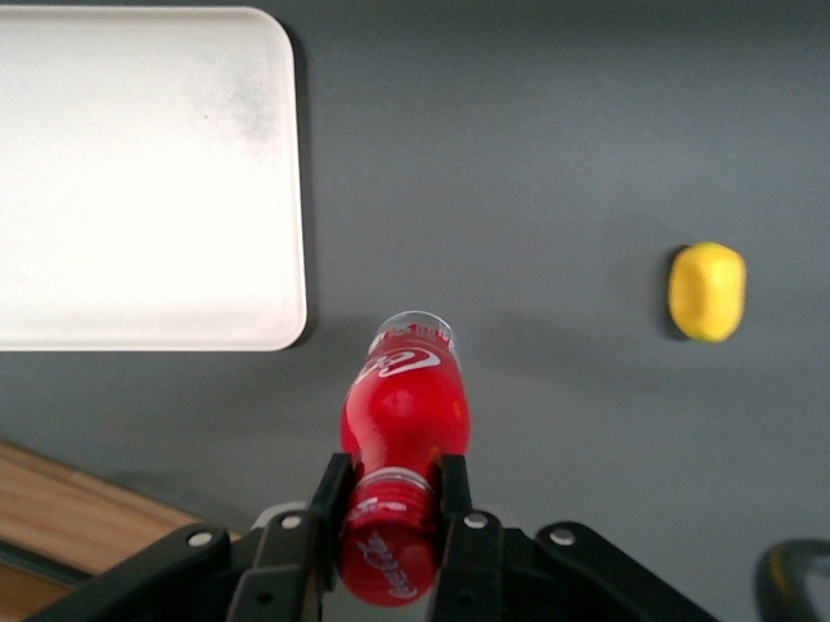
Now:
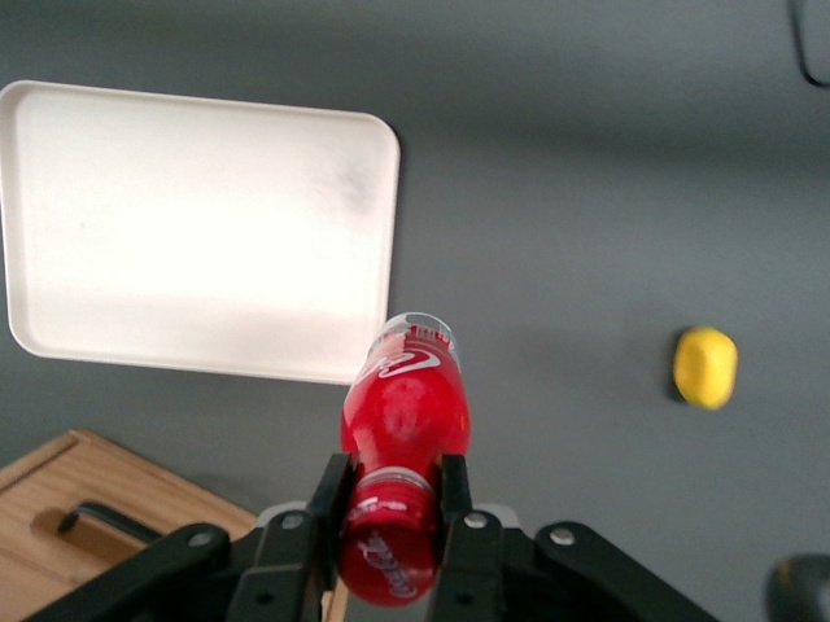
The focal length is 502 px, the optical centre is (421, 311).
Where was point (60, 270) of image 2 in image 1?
out of view
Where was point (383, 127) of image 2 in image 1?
[271, 24]
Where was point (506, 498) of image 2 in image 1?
[479, 470]
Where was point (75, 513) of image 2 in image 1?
out of view
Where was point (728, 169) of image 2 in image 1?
[716, 33]
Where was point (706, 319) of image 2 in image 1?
[702, 230]
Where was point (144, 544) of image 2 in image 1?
[21, 566]
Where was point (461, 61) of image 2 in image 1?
out of view
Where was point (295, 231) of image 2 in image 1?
[183, 169]
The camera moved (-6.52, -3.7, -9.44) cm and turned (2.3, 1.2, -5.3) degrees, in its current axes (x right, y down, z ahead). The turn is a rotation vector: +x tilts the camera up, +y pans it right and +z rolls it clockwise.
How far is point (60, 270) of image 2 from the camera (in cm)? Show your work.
Same point in image 1: out of view, so can't triangulate
Estimated depth ≈ 50.4 cm
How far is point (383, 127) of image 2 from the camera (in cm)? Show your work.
Same point in image 1: (271, 24)
Lens distortion: small
With the camera's turn undone = (271, 24) rotated by (-2.3, -1.2, 5.3) degrees = (289, 36)
Parallax in x = 289 − 383 = -94 px
Pixels from centre = 289 − 421 = -132 px
Depth = (focal length × move right − pixels from centre × move ahead) / parallax = (502 × (-6.52) − (-132) × (-9.44)) / (-94) = (-3273.04 − 1246.08) / (-94) = -4519.12 / (-94) = 48.1 cm
